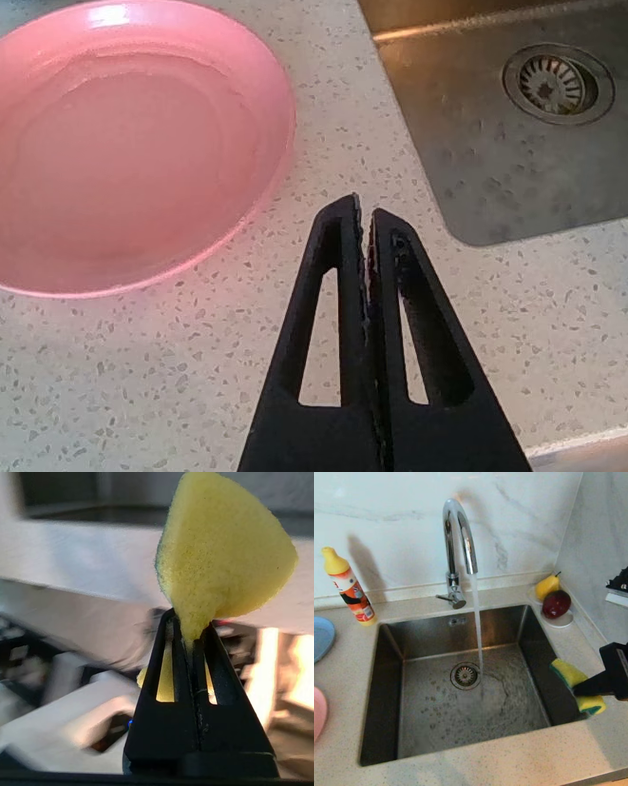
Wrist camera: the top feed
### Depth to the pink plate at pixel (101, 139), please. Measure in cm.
Approximately 34.9 cm.

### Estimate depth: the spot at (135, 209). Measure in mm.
Somewhere near 325 mm.

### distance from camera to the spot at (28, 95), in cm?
36.3 cm, roughly.

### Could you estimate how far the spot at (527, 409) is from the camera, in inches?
Roughly 10.4 in.

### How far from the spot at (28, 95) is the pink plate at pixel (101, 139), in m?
0.058 m or so.

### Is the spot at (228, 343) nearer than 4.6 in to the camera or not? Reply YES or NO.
NO.

